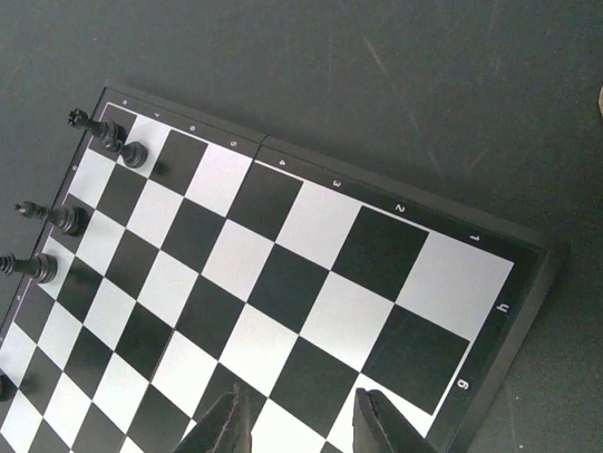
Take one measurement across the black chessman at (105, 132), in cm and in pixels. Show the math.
Actual size ≈ 4.9 cm
Edges: (74, 110), (145, 160)
Size in pixels = √((145 − 74)² + (160 − 110)²) = 87 px
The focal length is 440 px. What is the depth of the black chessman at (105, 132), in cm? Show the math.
Depth = focal length × actual size ÷ size in pixels = 440 × 4.9 ÷ 87 = 24.8 cm
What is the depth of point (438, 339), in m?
0.165
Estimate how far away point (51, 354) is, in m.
0.266
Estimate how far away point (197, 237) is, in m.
0.226
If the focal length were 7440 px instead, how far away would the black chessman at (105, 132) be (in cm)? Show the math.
Depth = focal length × actual size ÷ size in pixels = 7440 × 4.9 ÷ 87 = 419.0 cm
